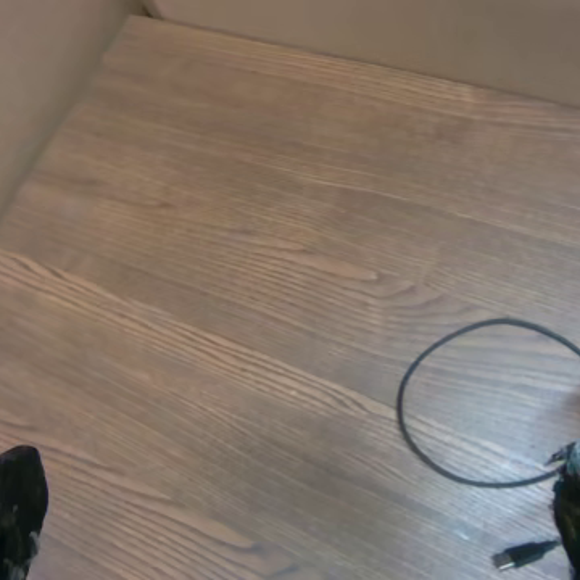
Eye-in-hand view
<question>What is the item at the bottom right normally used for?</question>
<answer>Connecting electronic devices</answer>
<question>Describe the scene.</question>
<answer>A dark cable with a metal-tipped connector lies looped on a brown wooden surface at the right. Plain beige panels border the surface at the top and upper left. Dark gripper fingertips show at the lower left and lower right edges, and most of the surface is empty.</answer>
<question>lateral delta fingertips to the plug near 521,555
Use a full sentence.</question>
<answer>Centering the tool tip on the plug near 521,555 calls for a sideways translation of 18.2 cm to the right.</answer>
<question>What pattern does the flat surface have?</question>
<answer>Streaky wood grain</answer>
